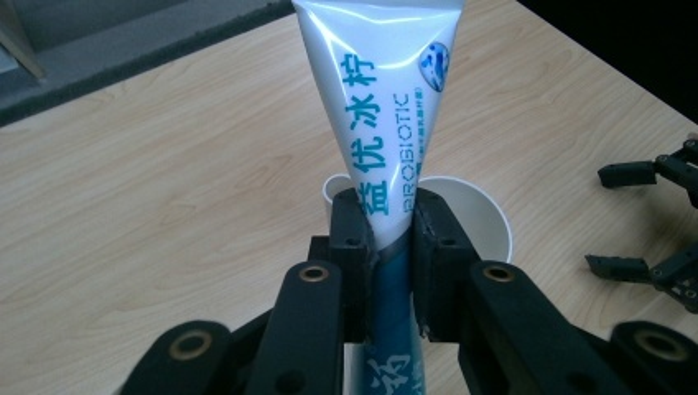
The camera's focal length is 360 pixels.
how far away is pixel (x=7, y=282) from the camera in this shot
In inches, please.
11.2in.
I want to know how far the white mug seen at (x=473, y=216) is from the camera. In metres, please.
About 0.234m.
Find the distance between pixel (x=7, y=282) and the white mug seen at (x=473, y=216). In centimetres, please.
Straight line: 36.2cm.
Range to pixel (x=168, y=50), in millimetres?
Roughly 1292mm.
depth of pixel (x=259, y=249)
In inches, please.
Maybe 11.9in.
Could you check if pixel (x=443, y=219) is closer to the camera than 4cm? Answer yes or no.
No
